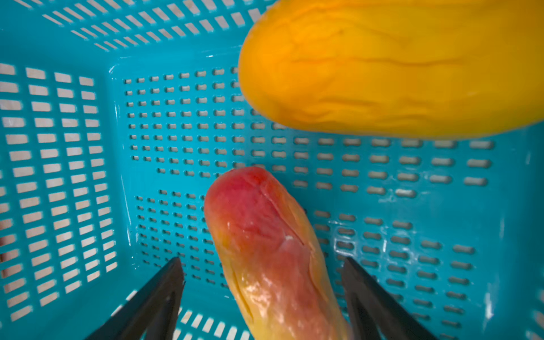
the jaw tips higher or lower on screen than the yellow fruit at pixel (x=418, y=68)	Lower
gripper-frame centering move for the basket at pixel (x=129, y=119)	12.3 cm left, 4.4 cm up
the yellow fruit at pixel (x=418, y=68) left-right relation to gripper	Right
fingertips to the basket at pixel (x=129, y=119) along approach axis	10.4 cm
